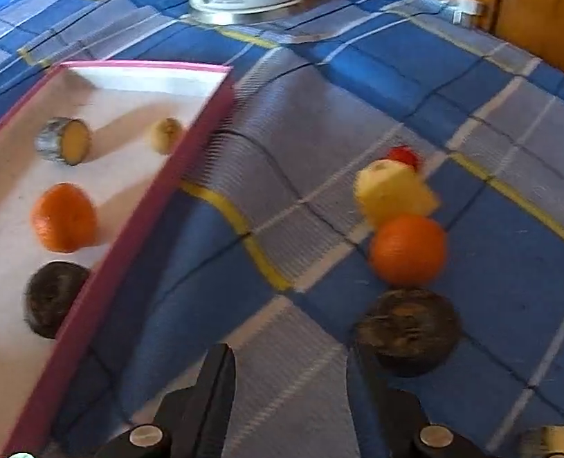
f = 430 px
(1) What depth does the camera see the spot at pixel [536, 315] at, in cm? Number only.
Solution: 21.0
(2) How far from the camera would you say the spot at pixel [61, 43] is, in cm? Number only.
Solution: 43.6
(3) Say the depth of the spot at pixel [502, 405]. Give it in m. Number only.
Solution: 0.182
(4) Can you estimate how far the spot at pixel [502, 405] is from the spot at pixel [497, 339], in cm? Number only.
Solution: 3.7
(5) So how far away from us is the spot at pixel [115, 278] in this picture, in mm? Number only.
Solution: 220
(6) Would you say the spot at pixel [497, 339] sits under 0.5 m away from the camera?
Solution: Yes.
